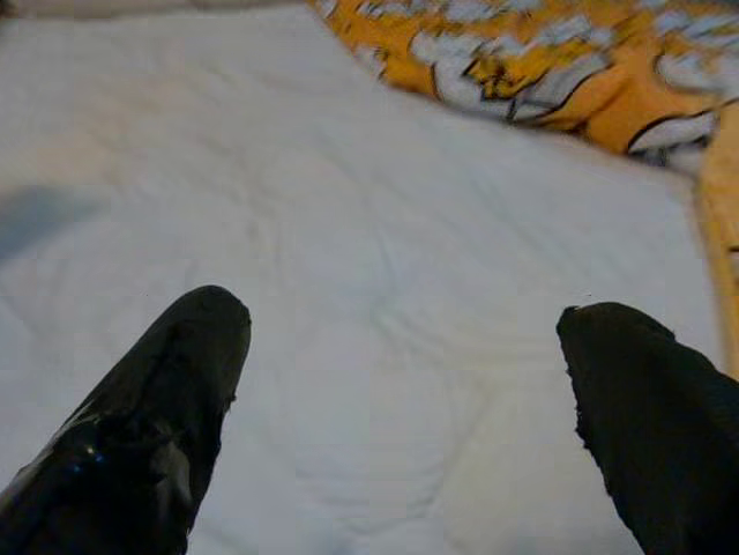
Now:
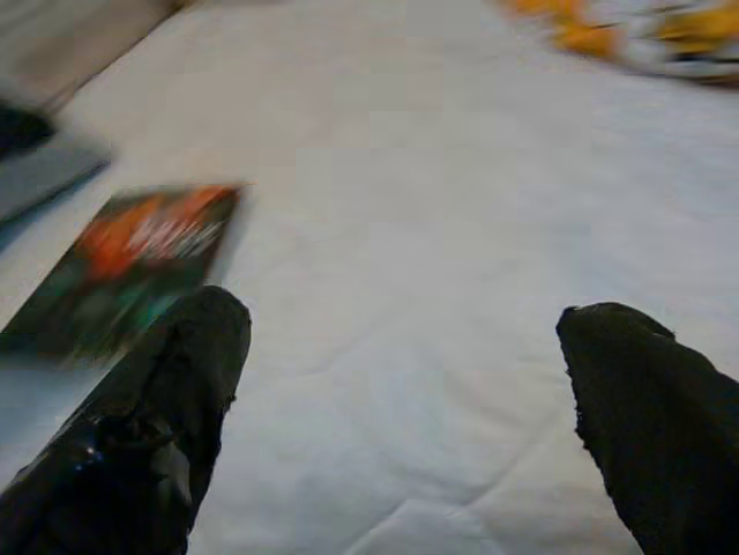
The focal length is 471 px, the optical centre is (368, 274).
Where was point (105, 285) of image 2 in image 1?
out of view
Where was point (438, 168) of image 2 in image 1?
[235, 221]
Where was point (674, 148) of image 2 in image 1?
[488, 192]
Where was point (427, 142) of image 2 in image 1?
[230, 190]
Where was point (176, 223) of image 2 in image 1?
out of view
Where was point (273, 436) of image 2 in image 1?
out of view
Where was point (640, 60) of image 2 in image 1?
[459, 100]
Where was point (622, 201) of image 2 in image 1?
[432, 255]
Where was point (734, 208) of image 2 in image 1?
[540, 259]
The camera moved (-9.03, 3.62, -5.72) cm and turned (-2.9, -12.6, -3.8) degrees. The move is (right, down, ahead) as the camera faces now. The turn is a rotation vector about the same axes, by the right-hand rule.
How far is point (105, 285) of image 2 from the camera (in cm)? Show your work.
Same point in image 1: out of view, so can't triangulate
Estimated depth ≈ 36.9 cm
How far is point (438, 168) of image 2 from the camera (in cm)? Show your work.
Same point in image 1: (235, 221)
Lens distortion: small
Without the rotation = (235, 221) rotated by (2.9, 12.6, 3.8) degrees = (346, 194)
Shift in x = 346 − 438 = -92 px
Pixels from centre = 346 − 368 = -22 px
Depth = (focal length × move right − pixels from centre × move ahead) / shift = (471 × (-9.03) − (-22) × (-5.72)) / (-92) = (-4253.13 − 125.84) / (-92) = -4378.97 / (-92) = 47.6 cm
